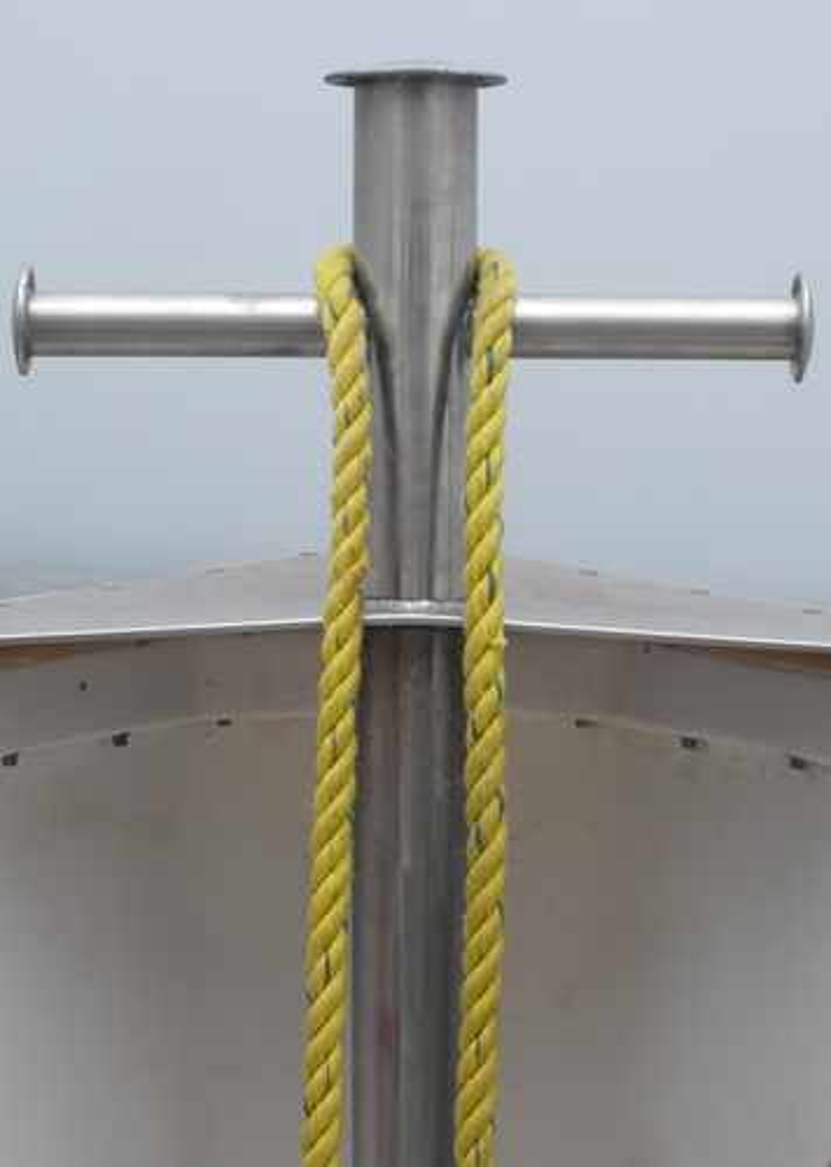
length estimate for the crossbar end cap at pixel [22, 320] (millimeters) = 55
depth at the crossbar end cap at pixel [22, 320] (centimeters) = 193
